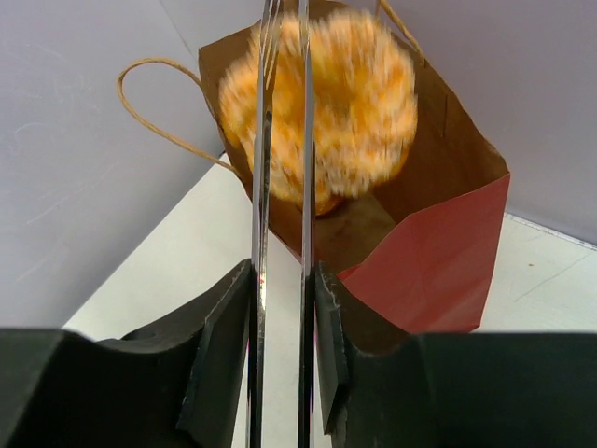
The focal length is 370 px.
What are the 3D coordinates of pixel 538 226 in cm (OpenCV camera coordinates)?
(29.4, -0.4, 44.4)

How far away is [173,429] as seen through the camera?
6.5 cm

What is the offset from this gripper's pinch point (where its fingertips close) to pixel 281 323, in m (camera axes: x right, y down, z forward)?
(-0.017, 0.106, 0.329)

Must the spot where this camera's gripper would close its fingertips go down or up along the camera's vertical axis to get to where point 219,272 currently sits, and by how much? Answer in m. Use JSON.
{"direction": "down", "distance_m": 0.048}

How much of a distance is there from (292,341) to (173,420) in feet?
1.349

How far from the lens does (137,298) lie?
1.892ft

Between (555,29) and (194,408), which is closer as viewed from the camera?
(194,408)

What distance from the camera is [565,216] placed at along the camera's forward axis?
41.9cm

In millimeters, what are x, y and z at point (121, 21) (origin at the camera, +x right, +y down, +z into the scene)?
(-260, -304, 529)

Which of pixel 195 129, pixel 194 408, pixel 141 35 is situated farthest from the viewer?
pixel 195 129

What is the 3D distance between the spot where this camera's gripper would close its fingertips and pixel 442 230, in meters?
0.117

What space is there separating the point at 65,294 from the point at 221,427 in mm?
647

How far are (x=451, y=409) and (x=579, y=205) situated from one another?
18.63 inches

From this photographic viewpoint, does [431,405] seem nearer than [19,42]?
Yes

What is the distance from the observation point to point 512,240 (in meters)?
0.442

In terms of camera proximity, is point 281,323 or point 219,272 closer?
point 281,323

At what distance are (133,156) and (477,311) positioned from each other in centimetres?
56.5

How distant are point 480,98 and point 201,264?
1.438ft

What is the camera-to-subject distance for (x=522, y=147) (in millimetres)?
387

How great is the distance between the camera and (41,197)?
0.533m

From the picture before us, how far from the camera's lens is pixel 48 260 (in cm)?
57.4

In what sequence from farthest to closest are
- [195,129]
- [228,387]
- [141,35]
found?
[195,129], [141,35], [228,387]

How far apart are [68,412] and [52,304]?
0.696 meters

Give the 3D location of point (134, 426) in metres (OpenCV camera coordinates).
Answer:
(-0.023, 0.028, 0.051)

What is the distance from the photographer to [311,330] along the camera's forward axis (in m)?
0.124

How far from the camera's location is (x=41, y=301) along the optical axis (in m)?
0.587

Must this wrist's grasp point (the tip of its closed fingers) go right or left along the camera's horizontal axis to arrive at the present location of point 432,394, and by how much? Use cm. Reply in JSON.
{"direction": "right", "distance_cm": 1.8}
